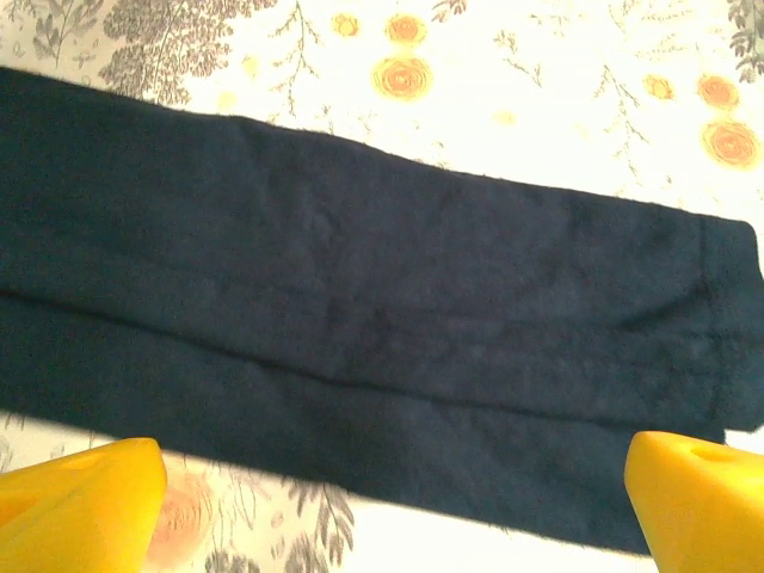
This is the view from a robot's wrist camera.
The navy cloth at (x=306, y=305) lies ahead of the gripper tips, along the gripper axis, by 0.129m.
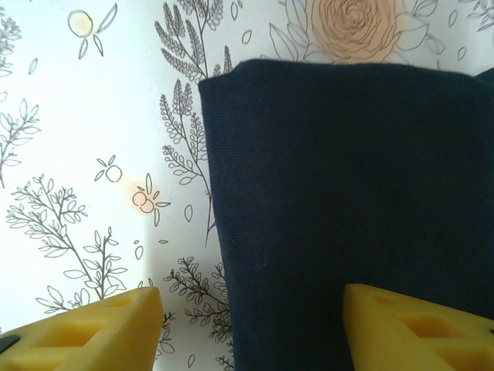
The navy cloth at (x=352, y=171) lies ahead of the gripper tips, along the gripper axis, by 0.031m.
